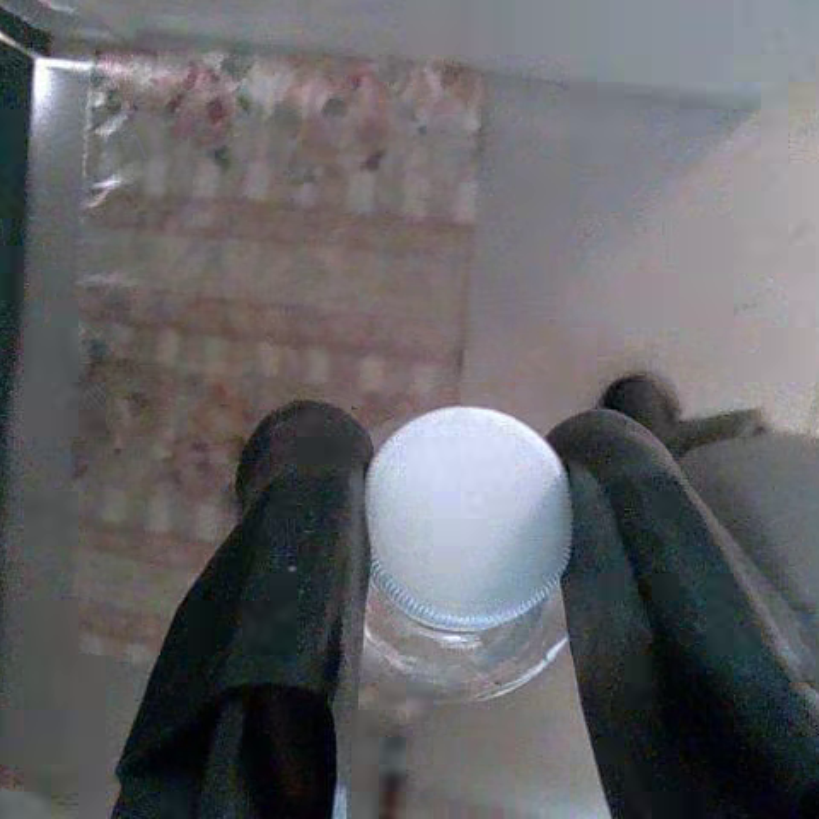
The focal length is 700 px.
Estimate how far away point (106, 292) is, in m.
0.696
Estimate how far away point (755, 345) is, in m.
0.614
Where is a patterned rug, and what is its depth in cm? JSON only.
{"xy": [278, 205], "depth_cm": 65.7}
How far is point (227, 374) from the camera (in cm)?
68.9
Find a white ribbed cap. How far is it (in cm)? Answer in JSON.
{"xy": [468, 487], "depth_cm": 8.8}
